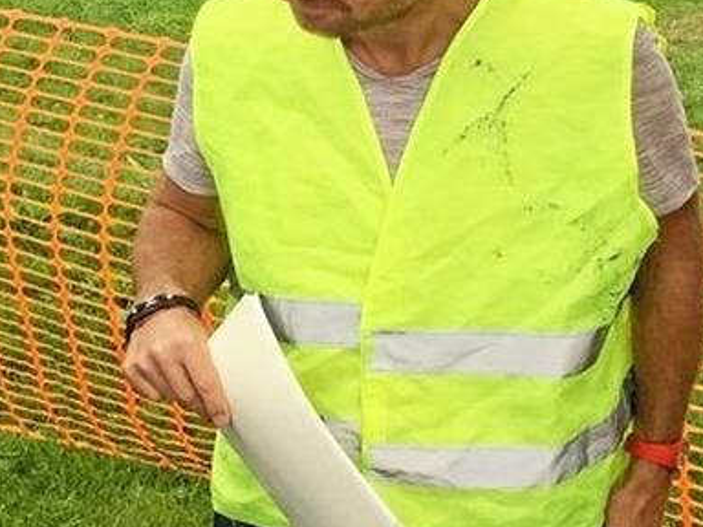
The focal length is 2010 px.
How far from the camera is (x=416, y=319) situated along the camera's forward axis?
268cm

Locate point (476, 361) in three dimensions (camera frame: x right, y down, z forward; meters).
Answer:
(0.17, 0.13, 2.70)

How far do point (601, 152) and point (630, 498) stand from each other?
558 millimetres

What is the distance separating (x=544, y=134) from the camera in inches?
106

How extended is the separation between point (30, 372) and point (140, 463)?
54cm

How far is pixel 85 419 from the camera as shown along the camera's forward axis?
17.6ft

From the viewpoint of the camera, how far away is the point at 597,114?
270 cm

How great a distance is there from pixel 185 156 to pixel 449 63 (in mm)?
458

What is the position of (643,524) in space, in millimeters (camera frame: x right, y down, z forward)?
(428, 381, 2966)

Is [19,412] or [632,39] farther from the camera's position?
[19,412]

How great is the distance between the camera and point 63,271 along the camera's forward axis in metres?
5.33

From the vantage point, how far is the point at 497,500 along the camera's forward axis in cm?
273

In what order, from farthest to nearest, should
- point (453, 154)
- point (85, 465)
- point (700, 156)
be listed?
point (700, 156), point (85, 465), point (453, 154)

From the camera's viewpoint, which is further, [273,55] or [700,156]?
[700,156]

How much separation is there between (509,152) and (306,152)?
275 millimetres

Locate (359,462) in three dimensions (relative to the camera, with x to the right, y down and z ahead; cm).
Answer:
(1, 27, 277)

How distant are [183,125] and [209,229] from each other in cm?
17

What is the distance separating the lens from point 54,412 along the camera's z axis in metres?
5.41

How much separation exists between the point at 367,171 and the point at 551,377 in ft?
1.22

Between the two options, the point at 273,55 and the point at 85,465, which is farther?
the point at 85,465

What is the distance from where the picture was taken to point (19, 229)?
6.66 meters

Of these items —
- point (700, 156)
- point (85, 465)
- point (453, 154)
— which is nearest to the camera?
point (453, 154)

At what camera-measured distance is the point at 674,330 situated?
2.89m
